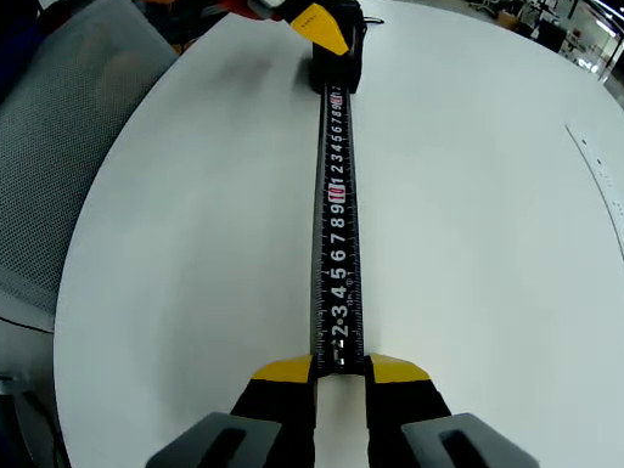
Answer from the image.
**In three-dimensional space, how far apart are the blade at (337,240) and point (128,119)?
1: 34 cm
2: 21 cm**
1: 34 cm

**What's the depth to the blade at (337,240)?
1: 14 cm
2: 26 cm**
1: 14 cm

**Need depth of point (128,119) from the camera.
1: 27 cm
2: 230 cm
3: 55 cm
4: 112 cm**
1: 27 cm

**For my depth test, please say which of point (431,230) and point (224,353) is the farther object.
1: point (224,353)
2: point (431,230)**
2: point (431,230)

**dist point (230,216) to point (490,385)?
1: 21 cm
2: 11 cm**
1: 21 cm

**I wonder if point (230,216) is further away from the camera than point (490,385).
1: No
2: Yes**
2: Yes

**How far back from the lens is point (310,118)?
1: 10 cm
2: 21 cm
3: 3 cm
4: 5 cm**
2: 21 cm

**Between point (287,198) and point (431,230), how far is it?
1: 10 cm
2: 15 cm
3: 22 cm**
1: 10 cm

